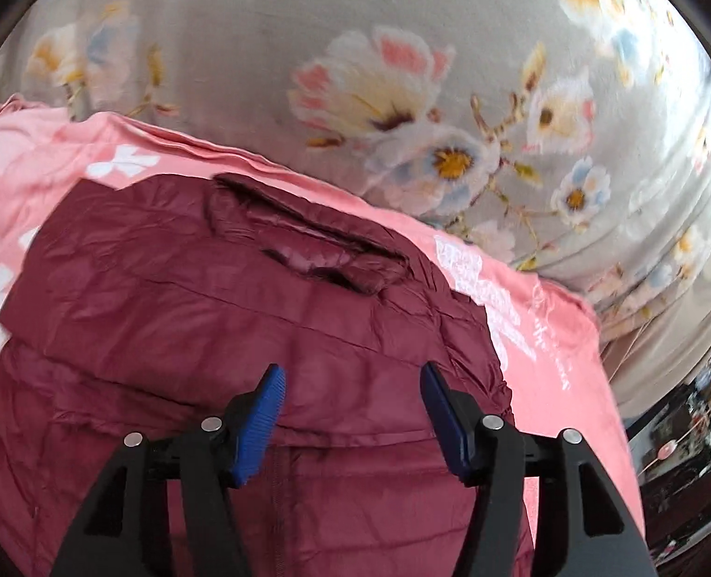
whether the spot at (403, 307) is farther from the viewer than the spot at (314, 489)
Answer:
yes
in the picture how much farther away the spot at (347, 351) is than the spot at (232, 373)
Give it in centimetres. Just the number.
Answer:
5.4
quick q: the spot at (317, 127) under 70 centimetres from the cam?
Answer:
yes
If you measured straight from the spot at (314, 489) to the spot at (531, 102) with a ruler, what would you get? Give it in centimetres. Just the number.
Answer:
52.3
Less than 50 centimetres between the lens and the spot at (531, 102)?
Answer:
yes
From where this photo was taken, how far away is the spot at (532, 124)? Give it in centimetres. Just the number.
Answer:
33.1
